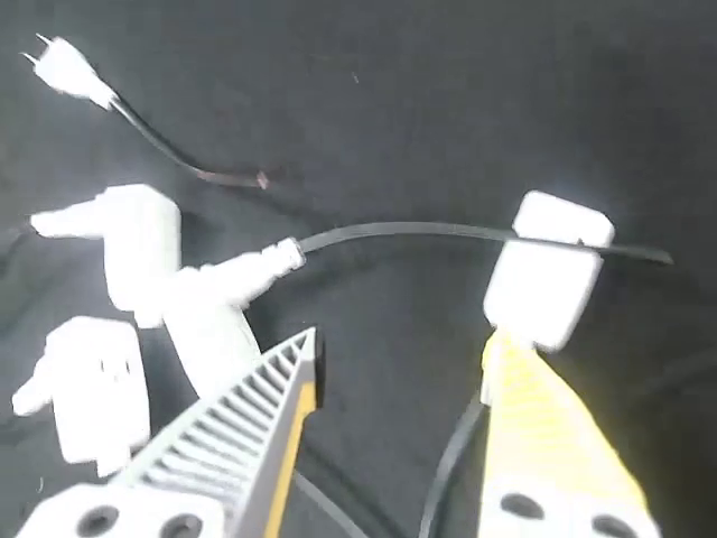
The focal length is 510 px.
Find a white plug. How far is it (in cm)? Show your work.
Pixel: (63, 67)
Edge pixels: (57, 90), (84, 58)
Size in the image = √((84 − 57)² + (90 − 58)²) = 42 px
Actual size ≈ 2.2 cm
Distance from the camera = focal length × actual size ÷ size in the image = 510 × 2.2 ÷ 42 = 26.7 cm
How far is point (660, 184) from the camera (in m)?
0.193
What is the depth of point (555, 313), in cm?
17.3
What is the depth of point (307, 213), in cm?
22.2
